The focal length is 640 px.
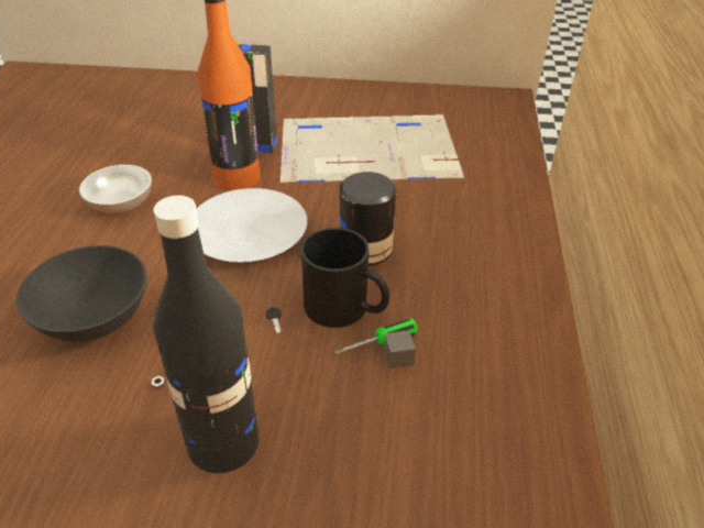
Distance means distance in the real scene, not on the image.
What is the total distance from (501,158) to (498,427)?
541 mm

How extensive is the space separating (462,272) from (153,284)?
1.363 ft

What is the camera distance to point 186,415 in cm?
57.5

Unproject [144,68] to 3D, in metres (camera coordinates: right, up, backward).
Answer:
(-0.447, 0.421, -1.350)

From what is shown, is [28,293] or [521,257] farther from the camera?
[521,257]

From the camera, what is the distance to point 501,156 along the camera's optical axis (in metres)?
1.090

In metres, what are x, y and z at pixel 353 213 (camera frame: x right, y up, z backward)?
(0.002, 0.064, -0.816)

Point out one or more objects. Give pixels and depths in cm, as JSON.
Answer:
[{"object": "screwdriver", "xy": [384, 330], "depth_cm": 75.5}, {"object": "bowl", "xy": [117, 188], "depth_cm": 99.5}, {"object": "plate", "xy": [250, 224], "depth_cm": 93.3}]

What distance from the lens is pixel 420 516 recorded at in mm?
605

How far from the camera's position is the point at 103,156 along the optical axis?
3.544 ft

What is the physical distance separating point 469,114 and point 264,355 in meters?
0.675

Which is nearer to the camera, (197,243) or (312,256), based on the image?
(197,243)

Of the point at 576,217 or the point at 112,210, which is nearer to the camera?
the point at 112,210

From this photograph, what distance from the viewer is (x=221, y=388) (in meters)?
0.551

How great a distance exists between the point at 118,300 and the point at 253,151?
12.61 inches

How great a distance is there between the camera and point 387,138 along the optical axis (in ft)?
3.721

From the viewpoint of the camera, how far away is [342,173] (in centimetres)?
104.7

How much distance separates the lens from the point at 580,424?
68.8 centimetres
